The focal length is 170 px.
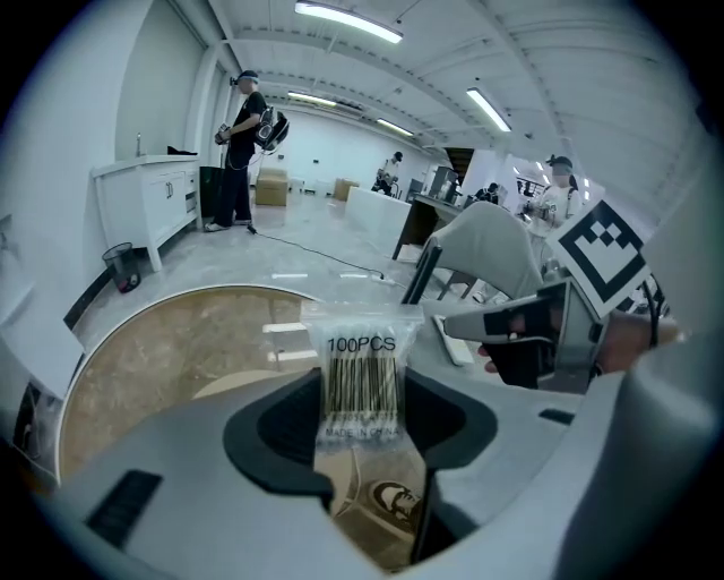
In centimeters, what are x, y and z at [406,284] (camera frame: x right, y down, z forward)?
(42.3, -2.2, 152.5)

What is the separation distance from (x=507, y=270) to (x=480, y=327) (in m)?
0.596

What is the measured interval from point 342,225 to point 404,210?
1.050 metres

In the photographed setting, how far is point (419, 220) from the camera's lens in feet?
5.717

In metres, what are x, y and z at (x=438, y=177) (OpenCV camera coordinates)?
(2.683, -3.784, 4.981)

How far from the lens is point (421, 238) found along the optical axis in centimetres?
190.3

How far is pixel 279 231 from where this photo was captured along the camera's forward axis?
1.864 m

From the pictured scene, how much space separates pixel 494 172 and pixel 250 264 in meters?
5.615

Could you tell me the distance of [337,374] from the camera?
89 mm

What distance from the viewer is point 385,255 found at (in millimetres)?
1982

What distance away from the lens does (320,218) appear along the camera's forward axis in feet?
8.952

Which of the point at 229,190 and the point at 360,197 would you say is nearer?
the point at 229,190

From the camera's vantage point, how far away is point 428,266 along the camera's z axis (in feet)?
1.136

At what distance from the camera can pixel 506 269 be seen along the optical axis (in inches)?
20.63

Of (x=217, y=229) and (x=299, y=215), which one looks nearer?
(x=217, y=229)

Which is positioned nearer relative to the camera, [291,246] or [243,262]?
[243,262]

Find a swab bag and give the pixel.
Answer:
(363, 347)

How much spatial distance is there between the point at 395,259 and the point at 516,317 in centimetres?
189.1
